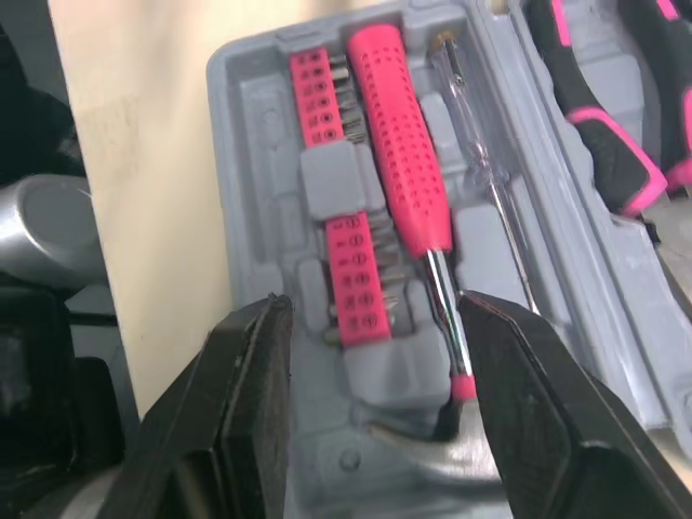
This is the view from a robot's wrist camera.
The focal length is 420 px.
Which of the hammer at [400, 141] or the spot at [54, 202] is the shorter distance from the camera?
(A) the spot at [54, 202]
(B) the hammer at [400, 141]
B
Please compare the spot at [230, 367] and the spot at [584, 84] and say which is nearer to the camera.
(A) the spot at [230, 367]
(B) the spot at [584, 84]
A
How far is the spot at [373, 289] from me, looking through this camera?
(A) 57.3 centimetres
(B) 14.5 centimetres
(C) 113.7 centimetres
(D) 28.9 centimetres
B
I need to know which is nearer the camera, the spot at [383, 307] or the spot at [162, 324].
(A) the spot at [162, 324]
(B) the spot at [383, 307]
B
